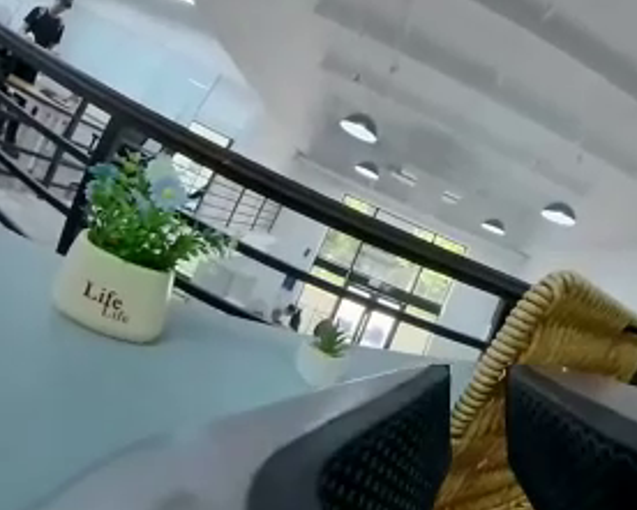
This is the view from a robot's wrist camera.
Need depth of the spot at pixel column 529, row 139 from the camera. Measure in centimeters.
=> Roughly 448.8 centimeters.
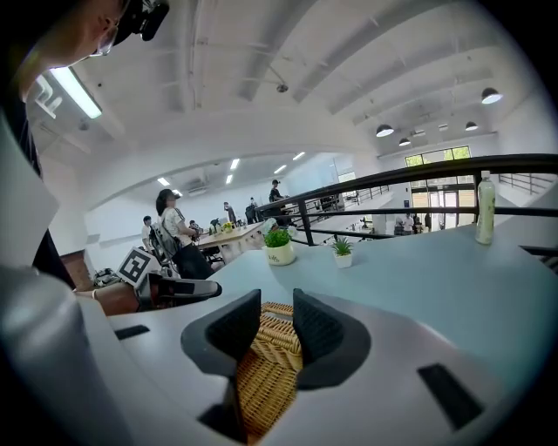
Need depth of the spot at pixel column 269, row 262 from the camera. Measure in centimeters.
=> Roughly 53.2 centimeters.
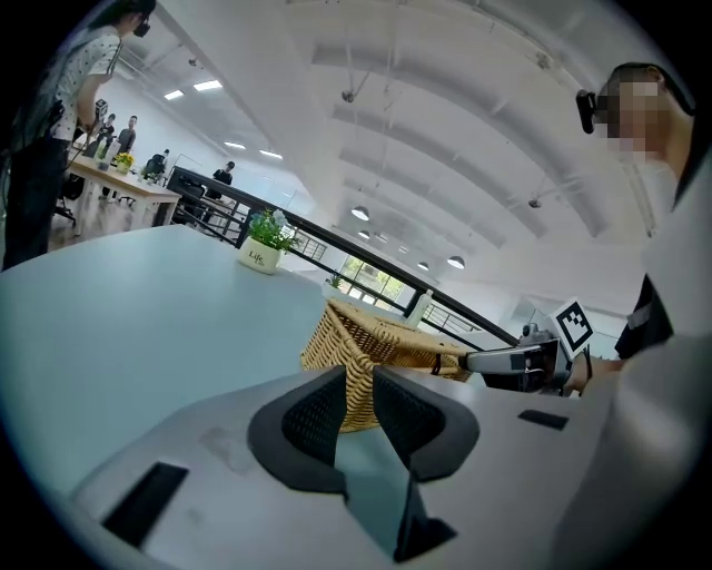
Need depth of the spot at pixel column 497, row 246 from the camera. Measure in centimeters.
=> Roughly 418.1 centimeters.
